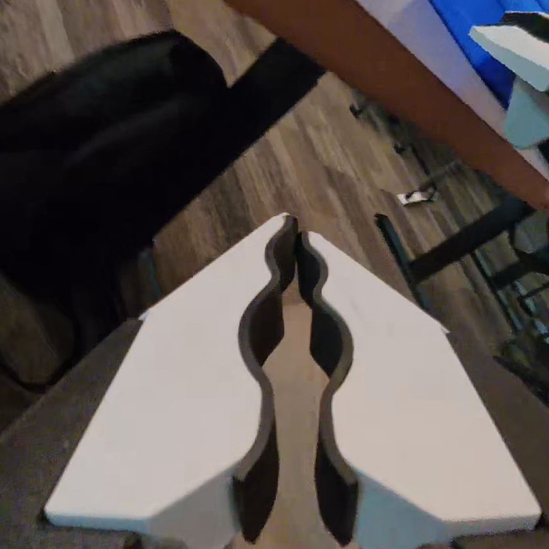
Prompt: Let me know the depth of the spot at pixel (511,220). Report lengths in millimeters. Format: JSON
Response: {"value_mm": 1779}

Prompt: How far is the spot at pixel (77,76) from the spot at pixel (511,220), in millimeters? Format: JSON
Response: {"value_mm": 1483}

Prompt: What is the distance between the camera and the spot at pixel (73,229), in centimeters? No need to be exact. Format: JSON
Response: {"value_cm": 85}

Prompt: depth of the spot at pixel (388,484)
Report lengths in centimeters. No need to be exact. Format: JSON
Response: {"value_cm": 7}

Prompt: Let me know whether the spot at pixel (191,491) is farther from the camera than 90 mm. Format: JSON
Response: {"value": false}

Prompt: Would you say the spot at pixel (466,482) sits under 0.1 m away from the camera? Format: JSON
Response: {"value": true}

